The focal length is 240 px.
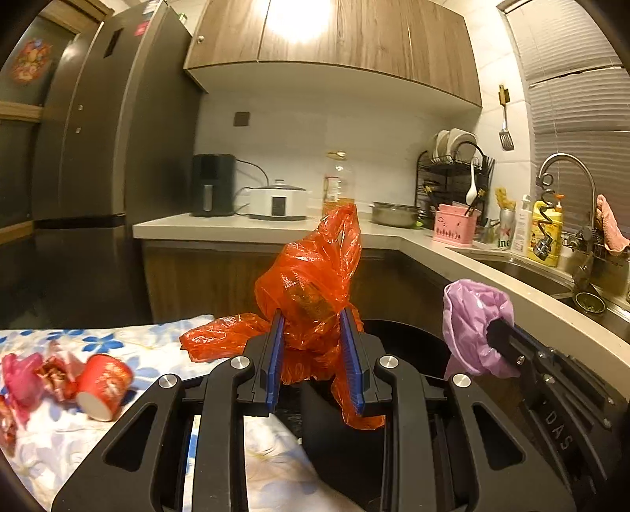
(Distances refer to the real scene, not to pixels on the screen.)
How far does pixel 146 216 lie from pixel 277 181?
0.601 m

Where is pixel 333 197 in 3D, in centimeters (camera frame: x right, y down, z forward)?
(9.2, -27.2, 108.7)

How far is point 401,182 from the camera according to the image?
1.307 metres

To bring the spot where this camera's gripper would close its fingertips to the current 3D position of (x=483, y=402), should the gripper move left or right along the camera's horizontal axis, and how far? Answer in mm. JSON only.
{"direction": "right", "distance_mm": 52}

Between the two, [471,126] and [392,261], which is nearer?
[392,261]

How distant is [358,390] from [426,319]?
649 millimetres

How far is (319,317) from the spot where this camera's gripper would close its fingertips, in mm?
16

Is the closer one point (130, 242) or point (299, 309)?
point (299, 309)

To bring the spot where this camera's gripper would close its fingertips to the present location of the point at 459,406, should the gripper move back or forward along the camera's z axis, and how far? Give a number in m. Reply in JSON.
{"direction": "back", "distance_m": 0.079}

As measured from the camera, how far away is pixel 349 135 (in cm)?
122.7

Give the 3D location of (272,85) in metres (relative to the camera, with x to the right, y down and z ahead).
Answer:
(-0.219, -0.922, 1.053)

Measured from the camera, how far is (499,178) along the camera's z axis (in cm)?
85.7

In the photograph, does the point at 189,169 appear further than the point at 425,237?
Yes

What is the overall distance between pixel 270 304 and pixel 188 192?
132.0 centimetres

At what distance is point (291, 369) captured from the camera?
0.118 meters

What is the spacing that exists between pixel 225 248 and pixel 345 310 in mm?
739

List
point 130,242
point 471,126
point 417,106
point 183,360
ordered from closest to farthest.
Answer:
point 183,360
point 130,242
point 471,126
point 417,106

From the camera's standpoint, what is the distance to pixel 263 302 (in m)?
0.118

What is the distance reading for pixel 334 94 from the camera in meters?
1.156

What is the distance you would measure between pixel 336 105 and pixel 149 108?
97.0 centimetres

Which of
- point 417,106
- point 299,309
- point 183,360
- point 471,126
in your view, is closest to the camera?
point 299,309

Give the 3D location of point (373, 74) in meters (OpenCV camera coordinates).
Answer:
(0.272, -0.832, 0.853)

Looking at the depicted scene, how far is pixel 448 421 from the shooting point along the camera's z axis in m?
0.055

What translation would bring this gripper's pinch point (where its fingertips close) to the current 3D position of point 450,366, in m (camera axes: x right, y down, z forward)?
(0.100, 0.044, 0.013)

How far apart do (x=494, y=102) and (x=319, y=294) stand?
53.99 inches

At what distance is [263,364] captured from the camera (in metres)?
0.078

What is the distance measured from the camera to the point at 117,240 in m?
0.627
